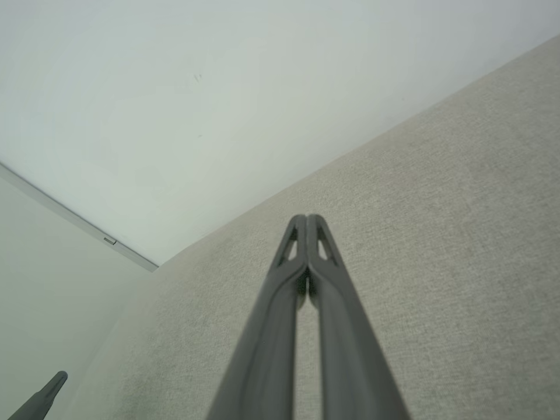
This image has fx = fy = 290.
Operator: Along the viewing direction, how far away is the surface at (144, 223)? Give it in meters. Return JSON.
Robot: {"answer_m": 0.94}
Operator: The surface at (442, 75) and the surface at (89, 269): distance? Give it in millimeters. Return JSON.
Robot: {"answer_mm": 1078}
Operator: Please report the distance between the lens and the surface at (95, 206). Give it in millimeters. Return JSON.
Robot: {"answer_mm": 935}
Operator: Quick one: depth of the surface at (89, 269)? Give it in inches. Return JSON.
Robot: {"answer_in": 36}
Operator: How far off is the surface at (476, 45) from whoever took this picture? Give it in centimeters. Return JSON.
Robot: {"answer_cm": 46}
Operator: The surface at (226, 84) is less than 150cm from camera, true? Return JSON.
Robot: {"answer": true}
